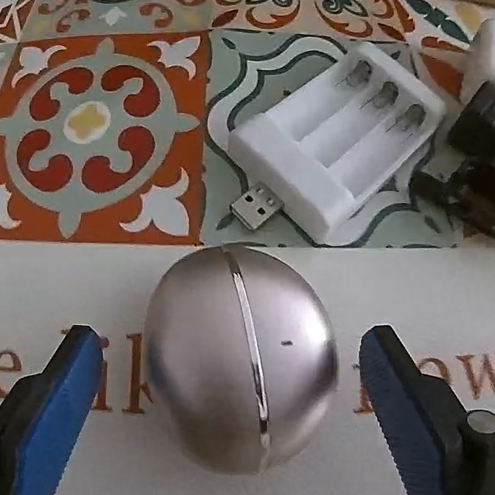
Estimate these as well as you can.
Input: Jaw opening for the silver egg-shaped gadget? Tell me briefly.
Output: About 4.9 centimeters.
